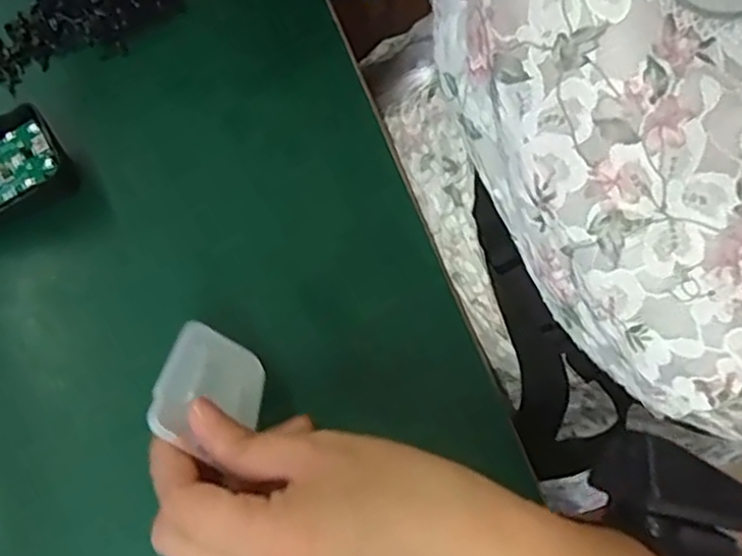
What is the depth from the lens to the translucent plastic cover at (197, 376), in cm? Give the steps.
Opposite edges: (234, 341), (181, 450)
Real span across the view ~ 5.0 cm
Span in the image = sqrt((234 - 181)**2 + (450 - 341)**2) = 121 px
Focal length ~ 680 px
Distance from the camera = focal length * real span / span in the image = 680 * 5.0 / 121 = 28.1 cm
